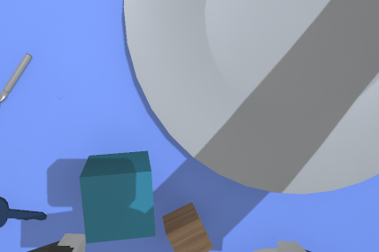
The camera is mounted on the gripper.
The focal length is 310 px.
1. Compare the plate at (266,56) and the cube at (117,197): which is nearer the fingertips?
A: the plate B: the cube
B
2. Can you tell how far the drill bit is from the camera?
A: 21.0 cm B: 12.6 cm
A
3. how much to nudge the hand left or right for the drill bit
A: 11.0 cm to the right B: 11.0 cm to the left
B
